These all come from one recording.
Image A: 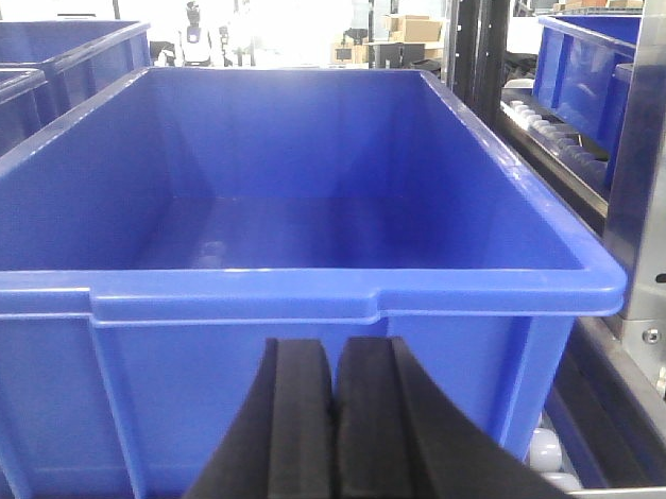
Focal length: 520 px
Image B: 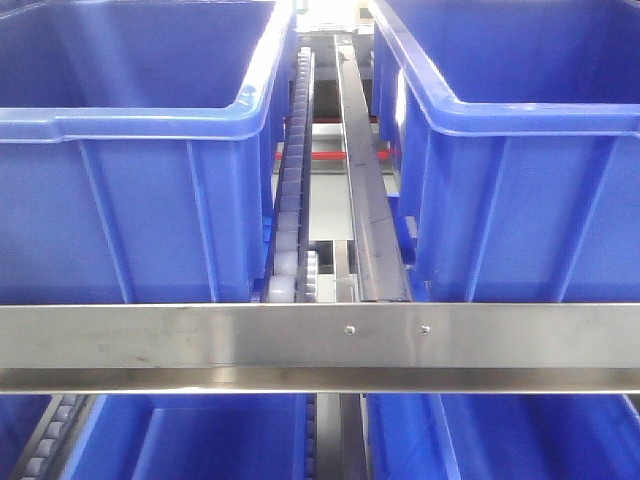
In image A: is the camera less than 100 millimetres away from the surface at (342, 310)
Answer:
no
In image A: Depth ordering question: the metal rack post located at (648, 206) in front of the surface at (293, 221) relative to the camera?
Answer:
yes
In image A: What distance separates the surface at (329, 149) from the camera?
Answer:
677 millimetres
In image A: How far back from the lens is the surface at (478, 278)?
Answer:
240 millimetres
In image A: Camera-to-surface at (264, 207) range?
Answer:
672 millimetres
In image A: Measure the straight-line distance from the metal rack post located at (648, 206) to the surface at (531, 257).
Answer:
146 millimetres
